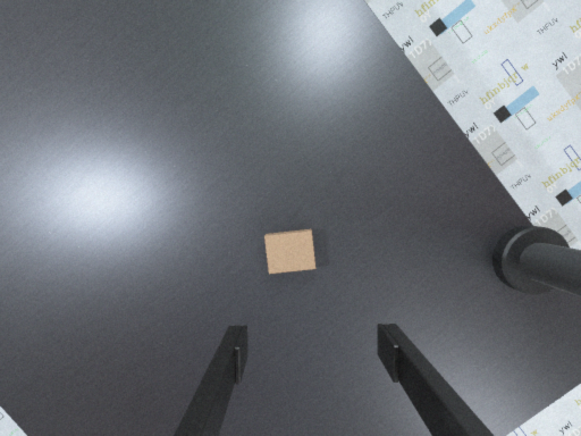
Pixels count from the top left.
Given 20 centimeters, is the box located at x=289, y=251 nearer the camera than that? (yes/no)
no
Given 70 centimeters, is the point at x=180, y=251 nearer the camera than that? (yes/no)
yes
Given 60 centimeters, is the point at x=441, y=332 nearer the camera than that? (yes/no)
yes
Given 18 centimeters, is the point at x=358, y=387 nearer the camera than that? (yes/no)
no
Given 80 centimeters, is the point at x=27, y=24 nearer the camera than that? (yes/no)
yes
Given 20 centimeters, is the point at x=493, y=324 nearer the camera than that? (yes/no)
no
